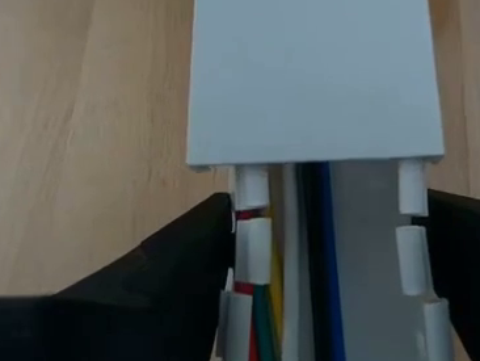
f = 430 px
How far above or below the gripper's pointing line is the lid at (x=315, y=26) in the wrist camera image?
I'd say 4.6 centimetres up.

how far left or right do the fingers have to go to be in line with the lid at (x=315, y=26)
0.4 centimetres left, roughly.

